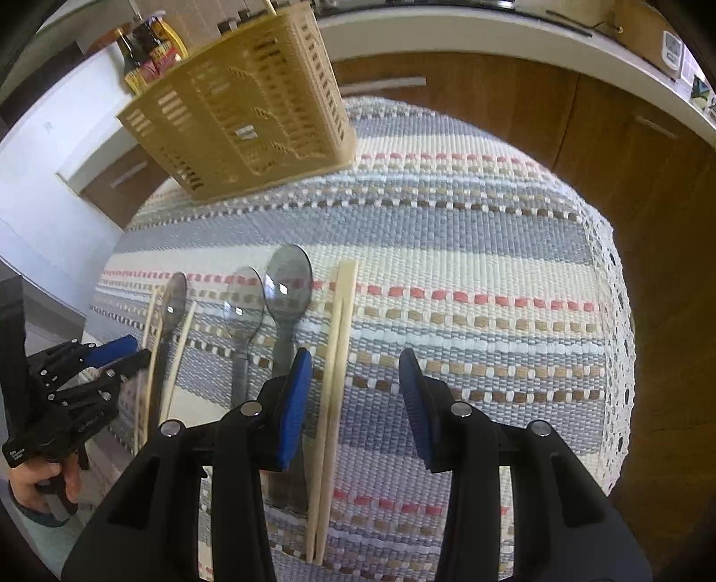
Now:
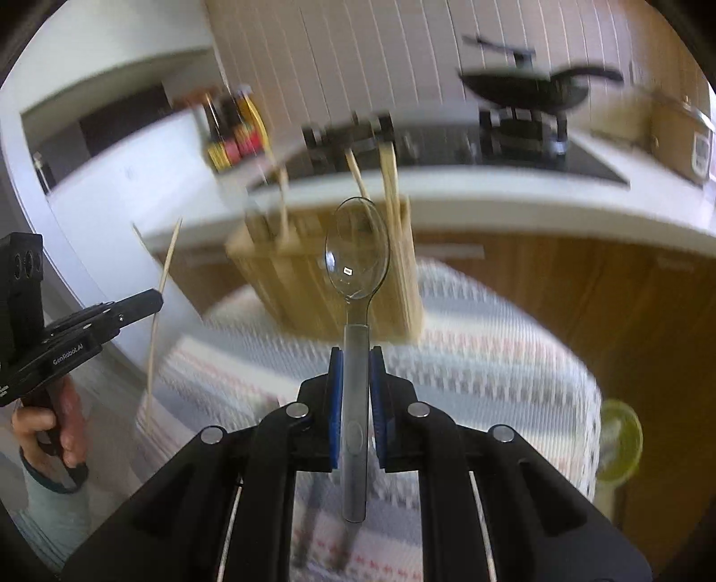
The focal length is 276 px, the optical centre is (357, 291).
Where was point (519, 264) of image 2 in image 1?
[472, 98]
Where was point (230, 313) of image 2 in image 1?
[149, 209]
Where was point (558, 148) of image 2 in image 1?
[505, 5]
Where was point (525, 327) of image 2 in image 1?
[493, 143]
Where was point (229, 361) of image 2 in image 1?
[147, 257]
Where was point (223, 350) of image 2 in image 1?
[142, 249]
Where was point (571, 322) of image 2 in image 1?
hidden
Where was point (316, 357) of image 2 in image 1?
[232, 214]
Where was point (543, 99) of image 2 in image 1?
out of view
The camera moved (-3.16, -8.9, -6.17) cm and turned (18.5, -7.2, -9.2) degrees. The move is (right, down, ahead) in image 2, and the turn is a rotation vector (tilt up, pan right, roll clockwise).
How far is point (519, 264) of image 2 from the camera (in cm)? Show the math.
Match in image 1: (472, 98)
Lens distortion: too large to triangulate
Depth by eye ≈ 38.0 cm
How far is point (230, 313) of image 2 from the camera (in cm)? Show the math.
Match in image 1: (149, 209)
Lens distortion: too large to triangulate
Depth by eye ≈ 42.7 cm
